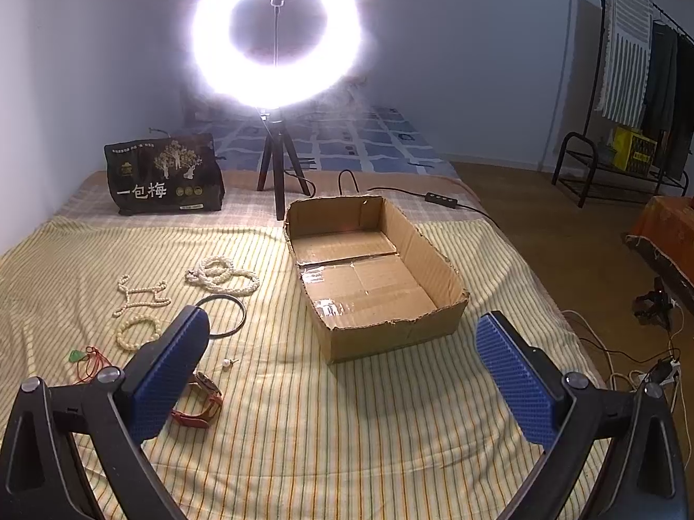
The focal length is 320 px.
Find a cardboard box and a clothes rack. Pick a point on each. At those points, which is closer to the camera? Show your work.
Cardboard box: at (382, 291), depth ≈ 41.6 cm
Clothes rack: at (586, 184), depth ≈ 144.5 cm
Comparison: 41.6 < 144.5
Answer: cardboard box
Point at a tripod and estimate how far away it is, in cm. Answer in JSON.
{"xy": [278, 142], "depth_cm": 57.4}
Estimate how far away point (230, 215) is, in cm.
58.1
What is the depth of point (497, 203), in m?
1.494
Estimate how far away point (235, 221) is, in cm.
56.5
